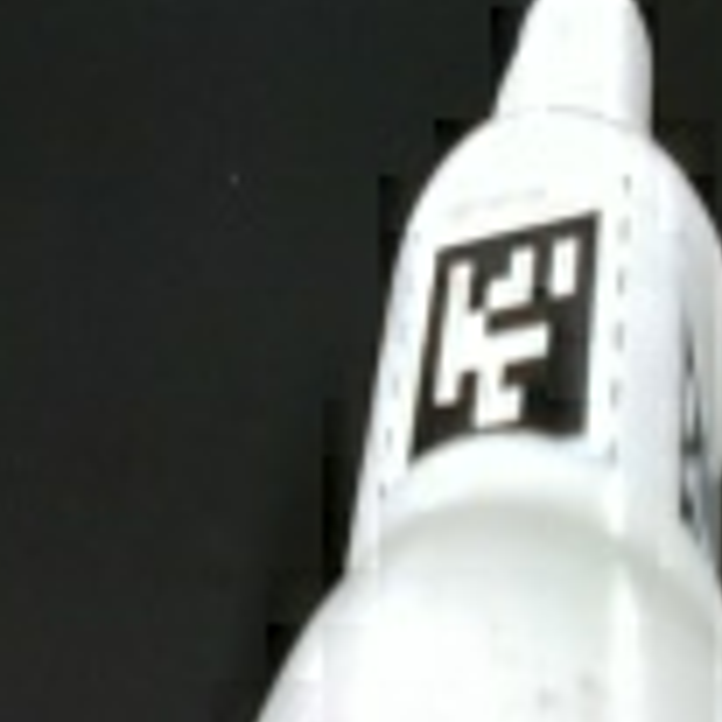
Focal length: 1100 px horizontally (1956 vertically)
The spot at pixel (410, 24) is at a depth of 197 millimetres.
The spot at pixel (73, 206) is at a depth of 186 millimetres.
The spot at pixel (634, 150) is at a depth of 130 millimetres.
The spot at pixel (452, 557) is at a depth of 99 millimetres.
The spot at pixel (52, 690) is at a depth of 156 millimetres.
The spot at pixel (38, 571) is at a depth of 163 millimetres.
